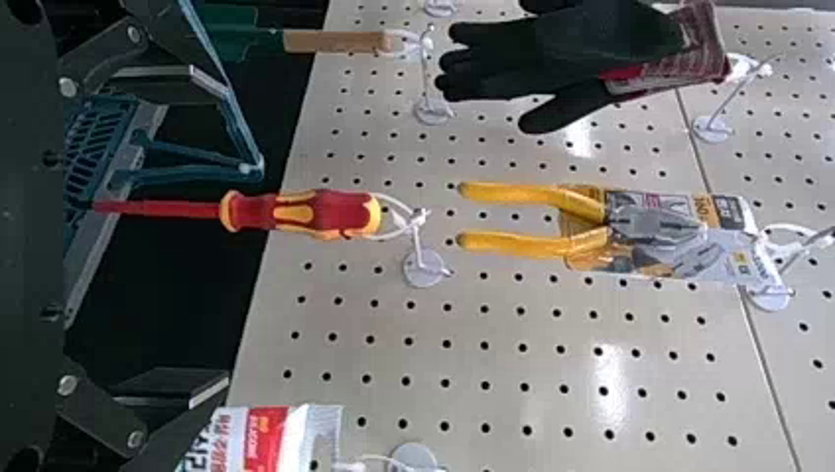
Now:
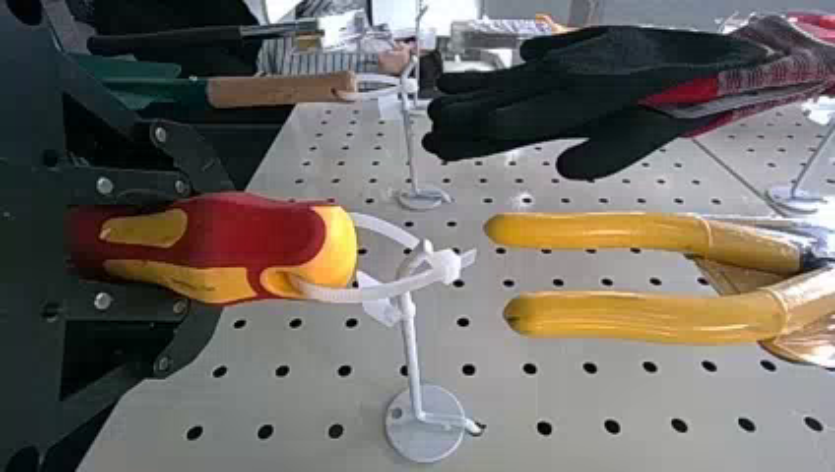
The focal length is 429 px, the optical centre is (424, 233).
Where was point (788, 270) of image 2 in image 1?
[597, 221]
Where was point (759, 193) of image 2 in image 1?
[688, 123]
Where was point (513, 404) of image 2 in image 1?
[470, 262]
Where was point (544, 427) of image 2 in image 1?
[483, 275]
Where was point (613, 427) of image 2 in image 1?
[519, 277]
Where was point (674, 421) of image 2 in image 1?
[553, 277]
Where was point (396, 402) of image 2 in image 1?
[409, 257]
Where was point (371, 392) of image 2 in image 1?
[396, 251]
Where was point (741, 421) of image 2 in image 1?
[588, 279]
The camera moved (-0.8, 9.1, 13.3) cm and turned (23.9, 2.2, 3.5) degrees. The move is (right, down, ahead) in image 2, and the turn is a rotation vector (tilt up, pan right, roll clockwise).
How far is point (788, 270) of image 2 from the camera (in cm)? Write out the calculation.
Match in image 1: (597, 221)
Lens distortion: small
Without the rotation = (597, 221) rotated by (-23.9, -2.2, -3.5) degrees = (595, 396)
Parallax in x = 595 - 788 = -193 px
Pixels from centre = 595 - 424 = 171 px
Depth = (focal length · move right - pixels from centre · move ahead) / parallax = (429 · (-0.8) - 171 · 13.3) / (-193) = (-343.2 - 2274.3) / (-193) = -2617.5 / (-193) = 13.6 cm
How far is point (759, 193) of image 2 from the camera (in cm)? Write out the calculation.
Match in image 1: (688, 123)
Lens distortion: small
Without the rotation = (688, 123) rotated by (-23.9, -2.2, -3.5) degrees = (658, 290)
Parallax in x = 658 - 759 = -101 px
Pixels from centre = 658 - 424 = 234 px
Depth = (focal length · move right - pixels from centre · move ahead) / parallax = (429 · (-0.8) - 234 · 13.3) / (-101) = (-343.2 - 3112.2) / (-101) = -3455.4 / (-101) = 34.2 cm
